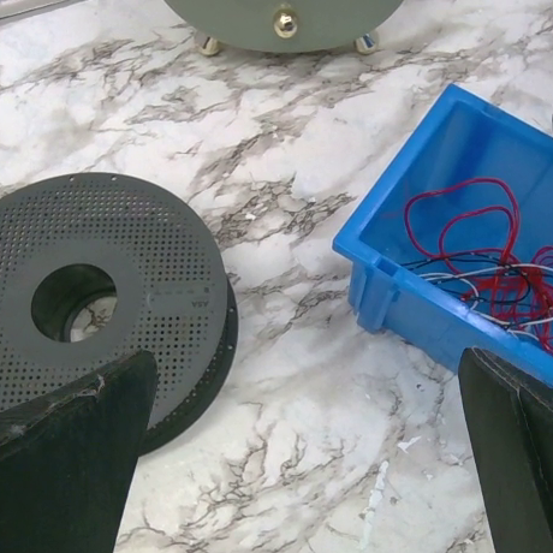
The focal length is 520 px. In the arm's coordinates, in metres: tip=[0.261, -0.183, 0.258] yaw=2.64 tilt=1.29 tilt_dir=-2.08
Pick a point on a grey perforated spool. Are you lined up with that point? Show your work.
Grey perforated spool: pixel (146, 271)
Going straight down, the gripper lands at: (306, 459)
Error right in the image: about -0.111 m
Error up in the image: about 0.113 m
Image right, in the arm's axes = (cos(yaw), sin(yaw)) = (cos(2.64), sin(2.64)) = (-0.877, 0.481)
Image up, in the arm's axes = (-sin(yaw), cos(yaw)) = (-0.481, -0.877)
Move = error right * image right + error up * image up = -0.111 * (-0.877, 0.481) + 0.113 * (-0.481, -0.877) = (0.043, -0.152) m
Target = tip + move = (0.261, -0.183) + (0.043, -0.152) = (0.304, -0.335) m
Distance to move = sqrt(0.043^2 + (-0.152)^2) = 0.158 m
Lined up (within 0.02 m)? 0.158 >= 0.02, so no
